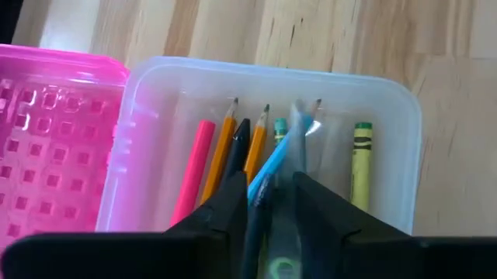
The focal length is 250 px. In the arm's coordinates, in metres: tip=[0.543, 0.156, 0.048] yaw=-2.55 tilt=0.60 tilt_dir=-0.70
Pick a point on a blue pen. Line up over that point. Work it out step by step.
Blue pen: pixel (277, 157)
Spot straight below the gripper: (277, 187)
Offset right in the picture ~ 0.001 m
Offset up in the picture ~ 0.015 m
Picture right, in the arm's axes = (cos(yaw), sin(yaw)) = (cos(-2.55), sin(-2.55)) = (-0.830, -0.558)
Picture up, in the arm's axes = (-sin(yaw), cos(yaw)) = (0.558, -0.830)
Move = offset right * picture right + offset up * picture up = 0.001 * (-0.830, -0.558) + 0.015 * (0.558, -0.830) = (0.008, -0.013) m
Goal = tip + move = (0.543, 0.156) + (0.008, -0.013) = (0.551, 0.143) m
Length of the move = sqrt(0.008**2 + (-0.013)**2) = 0.015 m
Lined up already (within 0.02 m)? 0.015 < 0.02, so yes
